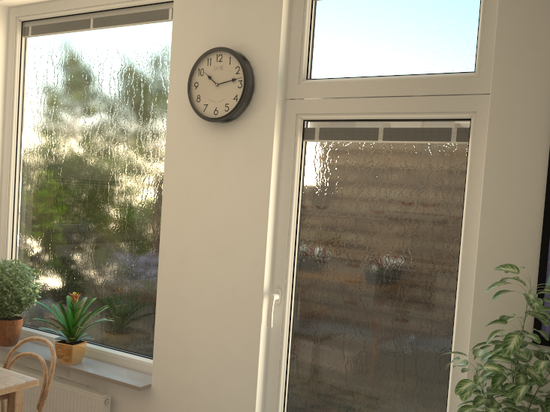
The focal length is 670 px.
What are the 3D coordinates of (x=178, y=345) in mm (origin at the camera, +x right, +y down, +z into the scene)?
(-509, 740, 3484)

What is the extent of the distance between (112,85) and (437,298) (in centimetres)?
230

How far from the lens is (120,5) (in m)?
3.95

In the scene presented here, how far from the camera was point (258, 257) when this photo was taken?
3241mm

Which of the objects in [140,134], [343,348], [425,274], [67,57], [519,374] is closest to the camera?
[519,374]

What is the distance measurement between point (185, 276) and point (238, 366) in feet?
1.79

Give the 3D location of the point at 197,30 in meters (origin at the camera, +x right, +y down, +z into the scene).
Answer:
(-0.40, -0.91, 3.45)

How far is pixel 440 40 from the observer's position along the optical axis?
2935 millimetres

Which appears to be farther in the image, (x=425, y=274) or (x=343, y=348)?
(x=343, y=348)

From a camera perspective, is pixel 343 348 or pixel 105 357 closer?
pixel 343 348

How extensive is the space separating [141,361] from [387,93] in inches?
80.9

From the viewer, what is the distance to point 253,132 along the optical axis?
327 centimetres

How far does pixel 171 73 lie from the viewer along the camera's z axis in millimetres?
3536

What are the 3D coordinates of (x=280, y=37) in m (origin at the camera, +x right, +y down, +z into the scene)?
(0.02, -0.80, 3.20)

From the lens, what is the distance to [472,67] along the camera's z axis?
113 inches

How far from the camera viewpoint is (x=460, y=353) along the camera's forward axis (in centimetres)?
232

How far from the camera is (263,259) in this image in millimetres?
3227

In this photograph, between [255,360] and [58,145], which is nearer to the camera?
[255,360]

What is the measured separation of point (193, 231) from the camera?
136 inches

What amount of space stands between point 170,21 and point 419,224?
185 cm

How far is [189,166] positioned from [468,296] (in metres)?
1.53

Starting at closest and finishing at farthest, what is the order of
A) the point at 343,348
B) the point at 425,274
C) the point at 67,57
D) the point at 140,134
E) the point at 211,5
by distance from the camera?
the point at 425,274
the point at 343,348
the point at 211,5
the point at 140,134
the point at 67,57

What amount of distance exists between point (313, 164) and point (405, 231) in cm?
56
